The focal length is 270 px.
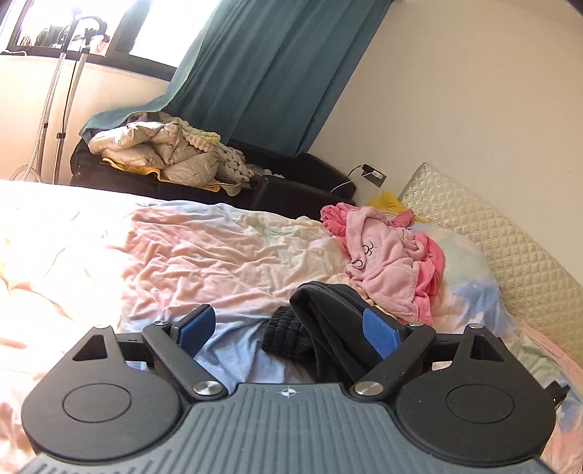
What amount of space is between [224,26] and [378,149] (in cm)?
122.5

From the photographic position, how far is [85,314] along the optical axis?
0.839ft

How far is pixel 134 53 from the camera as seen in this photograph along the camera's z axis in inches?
44.92

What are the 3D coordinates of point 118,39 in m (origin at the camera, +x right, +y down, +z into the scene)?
(-0.982, -1.181, 1.008)

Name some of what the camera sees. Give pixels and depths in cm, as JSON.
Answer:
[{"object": "bed", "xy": [219, 255], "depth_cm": 52.6}, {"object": "pink robe", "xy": [390, 263], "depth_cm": 80.5}]

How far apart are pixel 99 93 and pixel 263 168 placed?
1251 millimetres

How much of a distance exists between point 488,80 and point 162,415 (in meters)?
1.843

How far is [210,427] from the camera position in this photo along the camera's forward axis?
0.048 m

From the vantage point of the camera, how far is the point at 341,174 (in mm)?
1753

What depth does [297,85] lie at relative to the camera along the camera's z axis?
1683 mm

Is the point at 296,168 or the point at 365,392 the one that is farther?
the point at 296,168

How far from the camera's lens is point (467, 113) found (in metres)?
1.182

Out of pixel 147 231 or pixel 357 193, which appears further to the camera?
pixel 357 193

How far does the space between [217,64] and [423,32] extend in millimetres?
1444

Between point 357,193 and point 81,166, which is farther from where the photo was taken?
point 357,193

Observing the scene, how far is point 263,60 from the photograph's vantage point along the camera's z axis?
4.655ft

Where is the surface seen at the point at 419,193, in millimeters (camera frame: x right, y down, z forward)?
(700, -274, 1331)

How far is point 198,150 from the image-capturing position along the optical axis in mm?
1151
